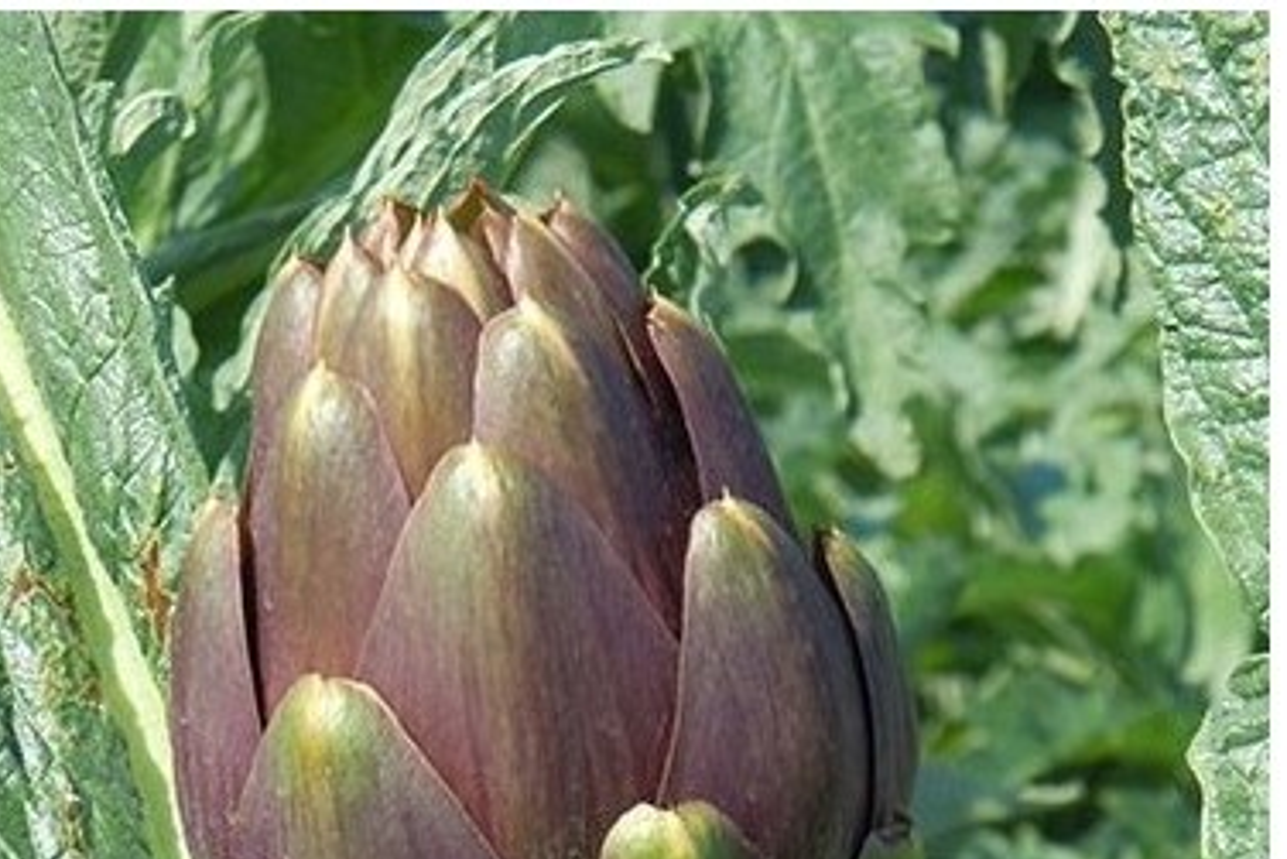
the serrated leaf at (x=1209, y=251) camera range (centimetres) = 69
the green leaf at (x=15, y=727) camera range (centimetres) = 72
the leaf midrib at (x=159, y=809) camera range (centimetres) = 72
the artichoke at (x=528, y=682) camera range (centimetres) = 59
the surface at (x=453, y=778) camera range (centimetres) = 59
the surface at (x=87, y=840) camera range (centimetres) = 70
